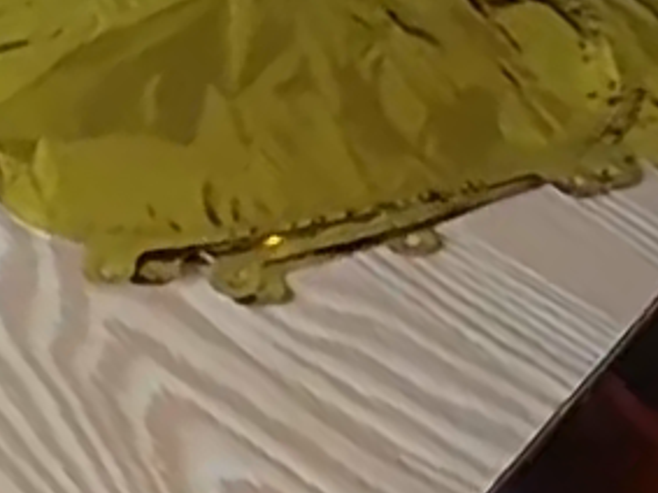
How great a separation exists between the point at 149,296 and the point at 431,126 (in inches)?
4.56

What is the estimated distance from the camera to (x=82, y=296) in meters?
0.391

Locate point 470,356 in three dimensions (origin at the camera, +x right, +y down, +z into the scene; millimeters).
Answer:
(40, 31, 398)

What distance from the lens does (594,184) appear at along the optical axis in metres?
0.447

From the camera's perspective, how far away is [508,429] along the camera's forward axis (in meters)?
0.385

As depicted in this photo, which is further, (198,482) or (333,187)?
(333,187)

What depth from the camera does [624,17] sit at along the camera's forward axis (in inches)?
19.73

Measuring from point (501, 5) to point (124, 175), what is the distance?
0.165 meters

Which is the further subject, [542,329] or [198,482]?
[542,329]

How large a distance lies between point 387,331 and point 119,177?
3.78 inches

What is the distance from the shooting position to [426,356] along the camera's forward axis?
0.396 meters

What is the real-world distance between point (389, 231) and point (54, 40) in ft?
0.426

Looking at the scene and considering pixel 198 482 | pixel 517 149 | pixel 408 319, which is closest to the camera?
pixel 198 482

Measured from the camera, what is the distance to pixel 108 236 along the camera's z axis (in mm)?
403

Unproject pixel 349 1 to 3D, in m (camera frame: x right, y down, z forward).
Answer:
(0.008, -0.090, 0.489)

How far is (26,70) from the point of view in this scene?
17.09 inches

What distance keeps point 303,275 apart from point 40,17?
13.2 cm

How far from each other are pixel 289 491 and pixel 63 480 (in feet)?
0.196

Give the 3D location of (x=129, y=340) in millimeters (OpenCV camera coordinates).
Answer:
(-58, 27, 385)

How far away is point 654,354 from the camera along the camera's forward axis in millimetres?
811

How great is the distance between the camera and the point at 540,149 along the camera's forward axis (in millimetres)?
451

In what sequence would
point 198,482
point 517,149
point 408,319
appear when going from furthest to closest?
point 517,149 → point 408,319 → point 198,482
